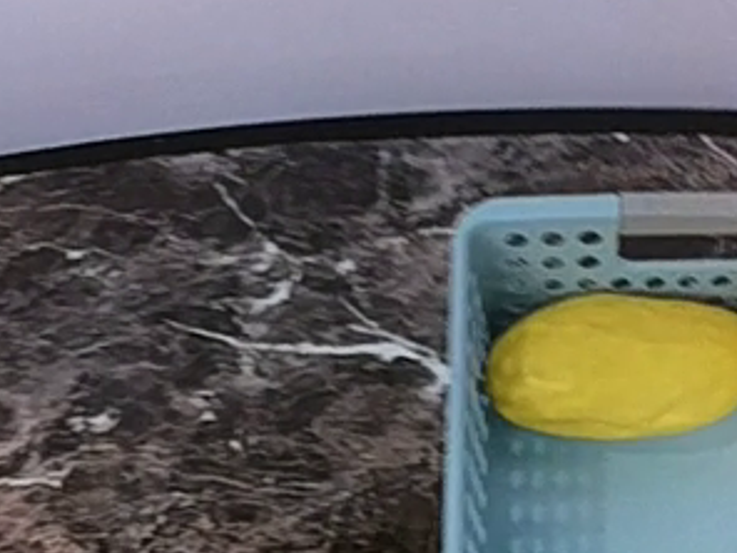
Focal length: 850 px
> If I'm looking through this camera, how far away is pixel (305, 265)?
43.5 cm
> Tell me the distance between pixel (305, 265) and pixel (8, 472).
18.6 cm
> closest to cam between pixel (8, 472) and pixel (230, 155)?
Pixel (8, 472)
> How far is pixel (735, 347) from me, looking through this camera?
32.3 cm
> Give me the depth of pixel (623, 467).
34.7 cm
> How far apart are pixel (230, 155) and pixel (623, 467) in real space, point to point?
27.9 cm
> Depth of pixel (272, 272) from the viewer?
43.6 cm
